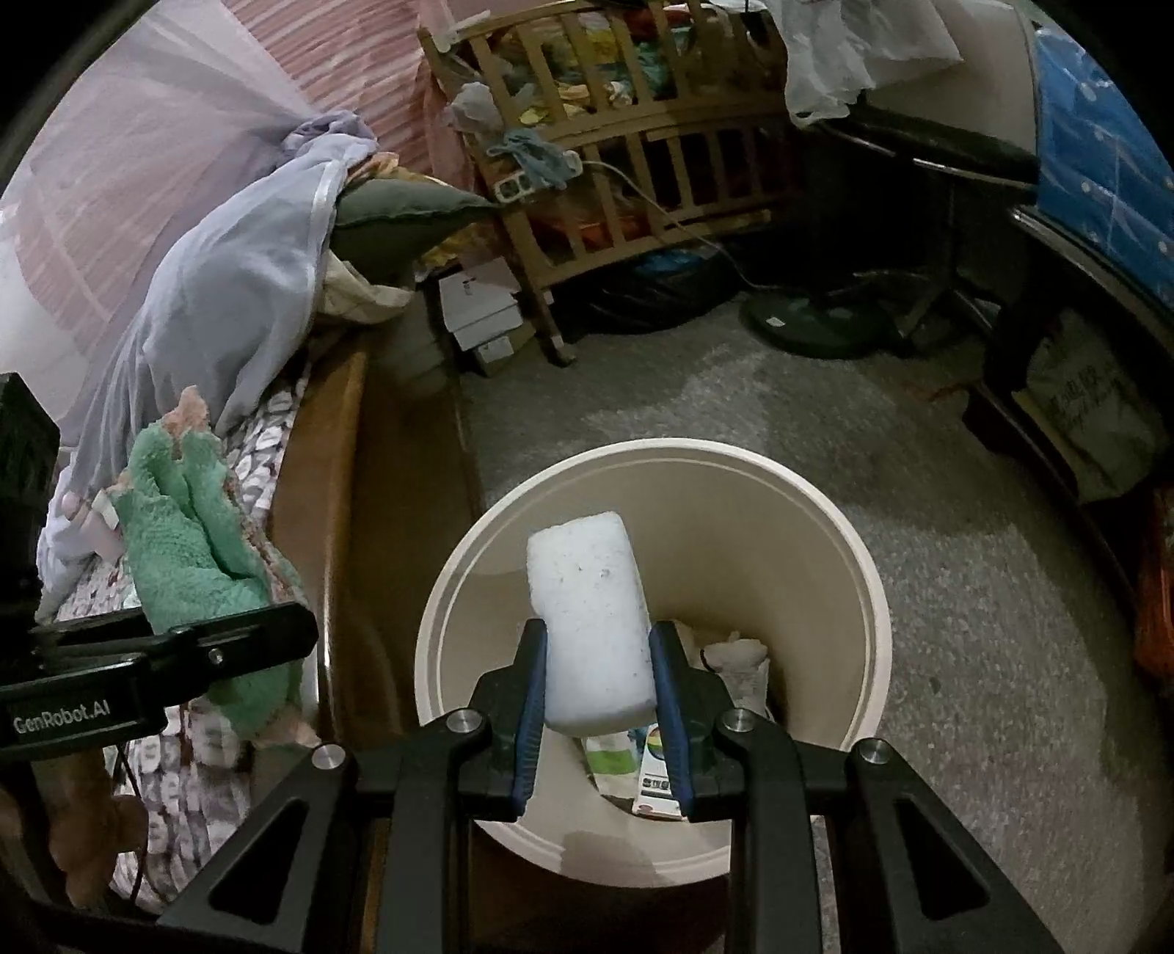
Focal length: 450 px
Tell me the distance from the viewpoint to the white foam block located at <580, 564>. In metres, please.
0.120 metres from the camera.
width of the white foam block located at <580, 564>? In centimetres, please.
My estimate is 2.6 centimetres.
